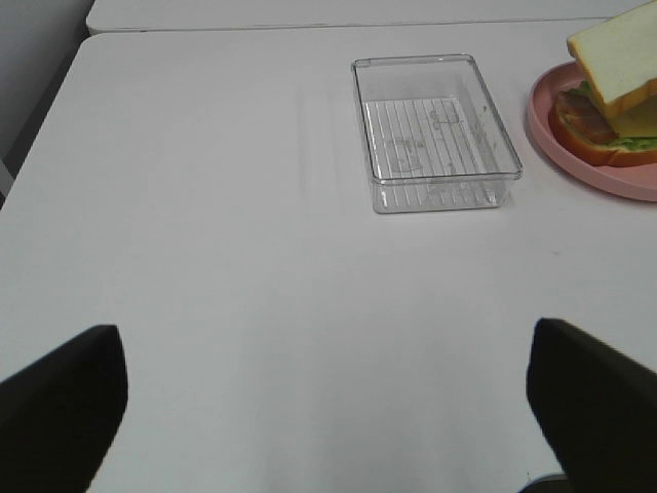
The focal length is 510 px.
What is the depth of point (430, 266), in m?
0.439
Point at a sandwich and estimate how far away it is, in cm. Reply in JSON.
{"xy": [603, 120], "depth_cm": 51.5}
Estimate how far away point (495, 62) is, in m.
0.640
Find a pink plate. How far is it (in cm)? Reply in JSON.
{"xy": [634, 182], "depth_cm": 47.2}
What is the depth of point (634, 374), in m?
0.091
